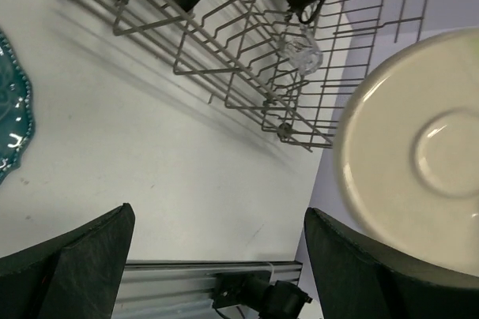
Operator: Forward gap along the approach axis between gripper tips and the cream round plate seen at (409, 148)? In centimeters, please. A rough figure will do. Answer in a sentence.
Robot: Along the tool axis, the cream round plate seen at (409, 148) sits beyond the tool tip by 11 centimeters.
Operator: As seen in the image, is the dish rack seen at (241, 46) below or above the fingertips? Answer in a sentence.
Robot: The dish rack seen at (241, 46) appears above the fingertips in the image.
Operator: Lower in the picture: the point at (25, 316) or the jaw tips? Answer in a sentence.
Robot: The point at (25, 316) is lower in the picture.
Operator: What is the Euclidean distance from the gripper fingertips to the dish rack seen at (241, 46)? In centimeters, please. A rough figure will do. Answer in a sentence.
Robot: The dish rack is located 45 centimeters from the end effector's fingertips.
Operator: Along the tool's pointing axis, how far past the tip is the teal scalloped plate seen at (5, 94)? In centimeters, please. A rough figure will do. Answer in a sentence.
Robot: Along the tool axis, the teal scalloped plate seen at (5, 94) sits beyond the tool tip by 15 centimeters.
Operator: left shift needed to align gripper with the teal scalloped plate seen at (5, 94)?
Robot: Yes
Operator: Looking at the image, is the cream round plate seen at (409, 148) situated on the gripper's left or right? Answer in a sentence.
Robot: For alignment with the cream round plate seen at (409, 148), the direction of travel is right.
